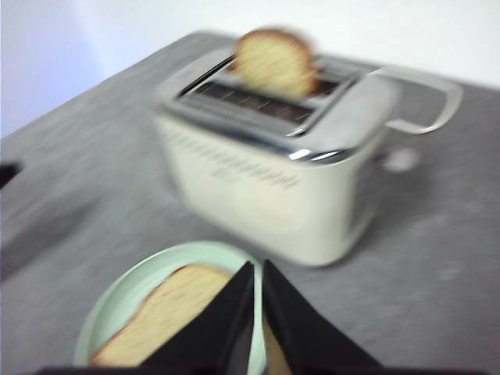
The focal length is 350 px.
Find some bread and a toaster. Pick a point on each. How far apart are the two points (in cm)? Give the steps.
Bread: pixel (273, 60), depth ≈ 36.5 cm
Toaster: pixel (278, 169), depth ≈ 31.4 cm
Offset in the image plane ≈ 11.6 cm
Depth offset = 36.5 - 31.4 = 5.1 cm
Total distance = √(offset in the image plane² + depth offset²) = √(11.6² + 5.1²) = 12.7 cm
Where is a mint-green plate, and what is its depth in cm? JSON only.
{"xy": [117, 305], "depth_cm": 41.4}
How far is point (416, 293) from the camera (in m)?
0.382
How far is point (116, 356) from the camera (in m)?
0.356
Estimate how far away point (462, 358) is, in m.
0.331
